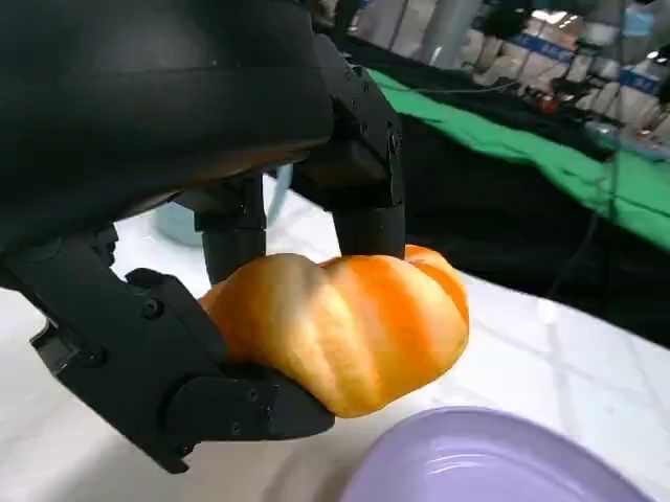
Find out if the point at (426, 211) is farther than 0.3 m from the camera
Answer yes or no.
Yes.
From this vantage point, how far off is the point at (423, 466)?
0.203 m.
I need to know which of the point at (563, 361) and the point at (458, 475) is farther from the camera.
The point at (563, 361).
